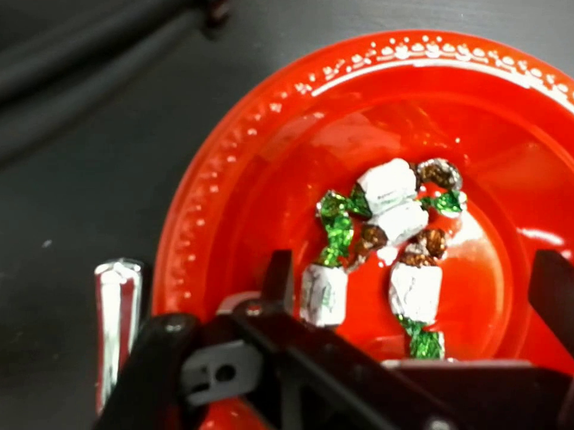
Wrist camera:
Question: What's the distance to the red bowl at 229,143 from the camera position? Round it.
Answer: Roughly 13 centimetres from the viewpoint.

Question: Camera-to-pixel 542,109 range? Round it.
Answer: It's 14 centimetres away.

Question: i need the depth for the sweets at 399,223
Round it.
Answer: Maybe 17 centimetres.

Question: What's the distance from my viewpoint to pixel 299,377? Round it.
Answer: About 9 centimetres from the camera.

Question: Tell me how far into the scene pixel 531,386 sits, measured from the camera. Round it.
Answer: Depth: 9 centimetres.

